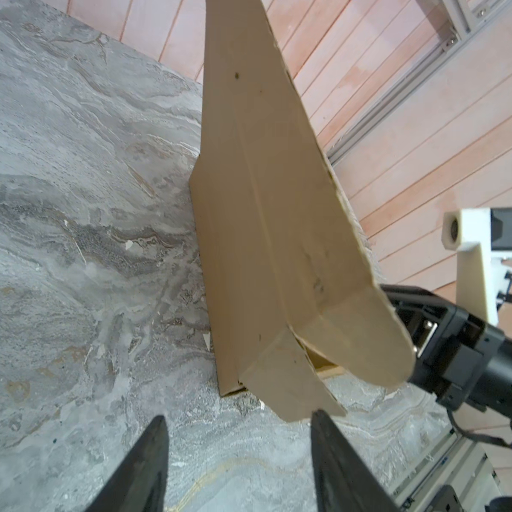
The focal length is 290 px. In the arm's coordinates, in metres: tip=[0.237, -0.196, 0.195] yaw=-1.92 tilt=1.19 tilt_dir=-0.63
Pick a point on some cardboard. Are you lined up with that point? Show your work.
Cardboard: at (300, 308)
Where the gripper would land if it went straight down: (95, 468)
Offset right in the image ≈ 0.020 m
Offset up in the image ≈ 0.041 m
Image right, in the arm's axes = (cos(yaw), sin(yaw)) = (cos(-1.92), sin(-1.92)) = (-0.342, -0.940)
Image up, in the arm's axes = (-sin(yaw), cos(yaw)) = (0.940, -0.342)
Move = offset right × image right + offset up × image up = 0.020 × (-0.342, -0.940) + 0.041 × (0.940, -0.342) = (0.032, -0.033) m
Goal = tip + move = (0.237, -0.196) + (0.032, -0.033) = (0.269, -0.229) m
Distance to move = √(0.032² + (-0.033)²) = 0.046 m
Lined up (within 0.02 m)? 0.046 ≥ 0.02, so no
